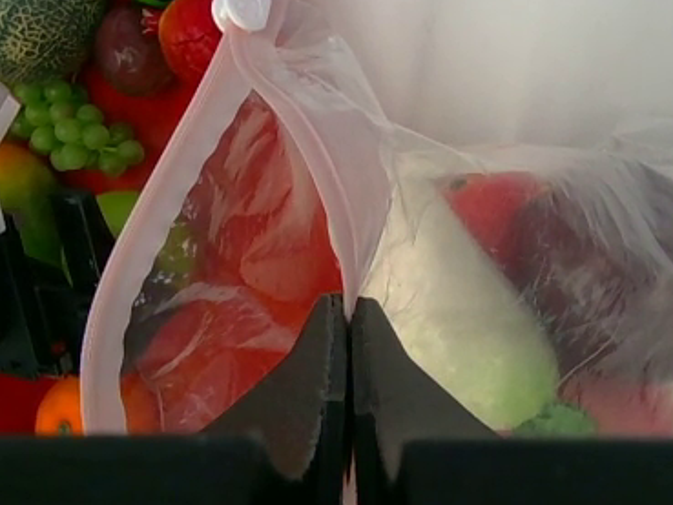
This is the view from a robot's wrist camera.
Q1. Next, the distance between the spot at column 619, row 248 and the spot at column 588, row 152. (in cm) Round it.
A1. 9 cm

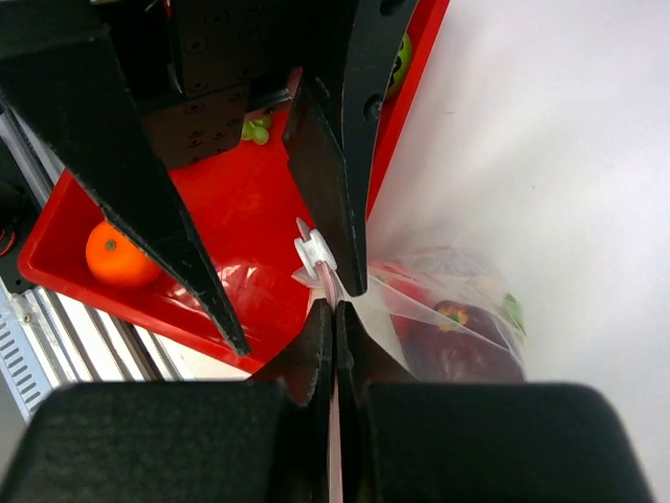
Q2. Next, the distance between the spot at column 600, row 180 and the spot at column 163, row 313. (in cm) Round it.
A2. 46 cm

